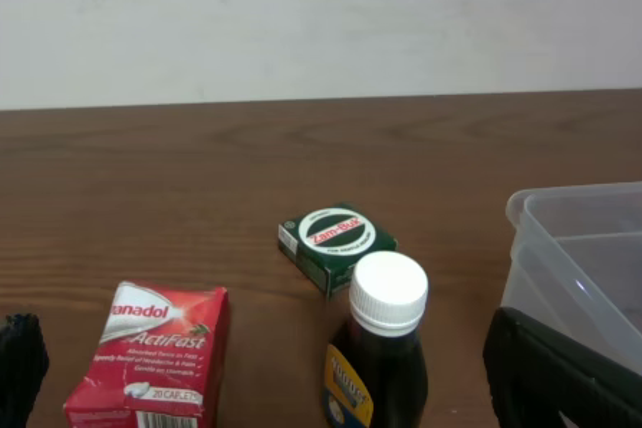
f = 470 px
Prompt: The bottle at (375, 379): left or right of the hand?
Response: right

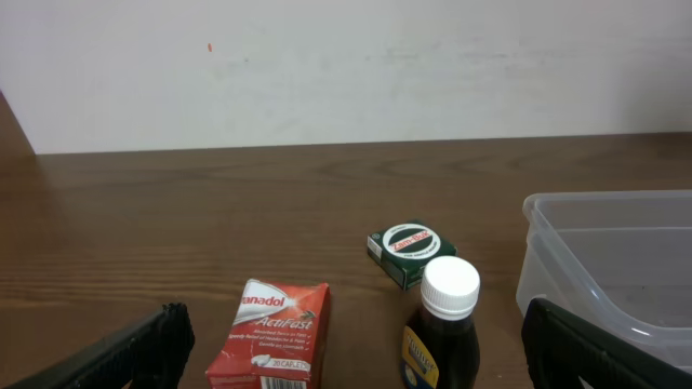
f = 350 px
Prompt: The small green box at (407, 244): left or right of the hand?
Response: right

